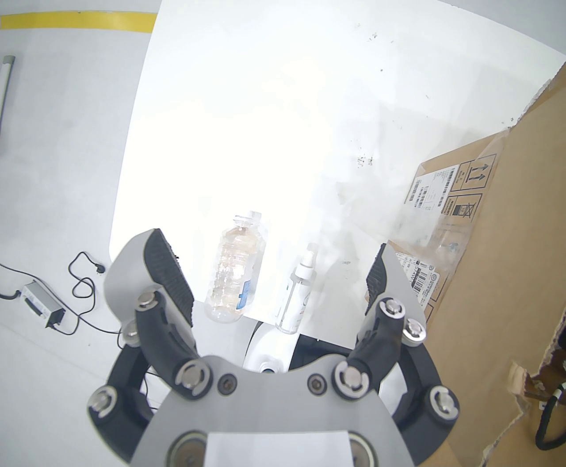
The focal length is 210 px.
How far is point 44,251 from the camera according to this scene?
108.8cm

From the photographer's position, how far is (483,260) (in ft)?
0.468

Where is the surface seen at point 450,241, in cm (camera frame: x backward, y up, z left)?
(-18.7, -0.5, -16.0)

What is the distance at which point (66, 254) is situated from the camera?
1.074m

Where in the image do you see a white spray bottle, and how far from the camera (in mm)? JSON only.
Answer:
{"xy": [298, 296], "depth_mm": 333}

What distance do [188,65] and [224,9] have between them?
10.7 cm

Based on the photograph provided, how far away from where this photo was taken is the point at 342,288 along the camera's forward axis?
36.2 cm

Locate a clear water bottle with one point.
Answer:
(234,278)

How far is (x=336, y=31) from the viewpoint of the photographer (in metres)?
0.307

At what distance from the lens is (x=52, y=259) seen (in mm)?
1087

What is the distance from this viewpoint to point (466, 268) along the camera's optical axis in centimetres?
15.8

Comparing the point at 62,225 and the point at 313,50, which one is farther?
the point at 62,225

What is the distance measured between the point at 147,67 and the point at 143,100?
0.188 feet

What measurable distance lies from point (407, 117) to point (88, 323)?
1608mm

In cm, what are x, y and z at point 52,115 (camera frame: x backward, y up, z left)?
(-101.9, 64.3, 119.4)

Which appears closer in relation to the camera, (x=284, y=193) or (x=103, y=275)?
(x=284, y=193)

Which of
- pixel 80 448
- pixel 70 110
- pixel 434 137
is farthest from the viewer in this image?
pixel 80 448

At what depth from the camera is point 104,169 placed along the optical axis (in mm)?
1016

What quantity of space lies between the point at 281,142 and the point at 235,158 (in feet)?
0.267
